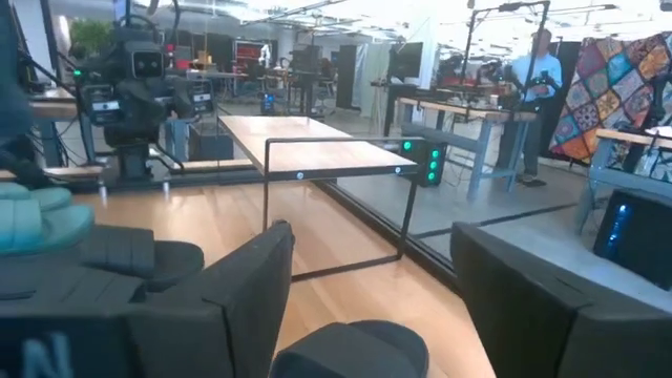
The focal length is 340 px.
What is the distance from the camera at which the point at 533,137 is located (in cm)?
342.3

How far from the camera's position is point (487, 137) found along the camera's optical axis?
302.7cm

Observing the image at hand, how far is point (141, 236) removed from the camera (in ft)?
1.306

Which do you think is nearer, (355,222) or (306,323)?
(306,323)

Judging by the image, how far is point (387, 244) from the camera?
1.782 feet

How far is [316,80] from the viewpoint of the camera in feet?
12.611

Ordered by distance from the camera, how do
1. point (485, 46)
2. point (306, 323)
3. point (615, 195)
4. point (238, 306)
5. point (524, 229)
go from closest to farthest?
1. point (238, 306)
2. point (306, 323)
3. point (615, 195)
4. point (524, 229)
5. point (485, 46)

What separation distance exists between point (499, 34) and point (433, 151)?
1.527 m

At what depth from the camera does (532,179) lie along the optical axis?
149.24 inches

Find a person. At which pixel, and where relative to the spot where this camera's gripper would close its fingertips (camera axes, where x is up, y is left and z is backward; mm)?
(538, 63), offset (1220, -1970, -3168)

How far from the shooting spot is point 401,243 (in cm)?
50.9

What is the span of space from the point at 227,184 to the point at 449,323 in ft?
1.771

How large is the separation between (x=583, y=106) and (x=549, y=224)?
266.8 centimetres

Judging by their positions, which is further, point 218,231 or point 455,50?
point 455,50

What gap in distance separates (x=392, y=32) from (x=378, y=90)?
64.2 centimetres

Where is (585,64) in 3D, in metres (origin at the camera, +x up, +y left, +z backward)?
(1.594, -3.267, -4.377)

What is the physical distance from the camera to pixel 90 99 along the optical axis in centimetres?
48.3

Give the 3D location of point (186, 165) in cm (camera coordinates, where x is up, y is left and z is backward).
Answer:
(4.9, 34.2, -77.6)
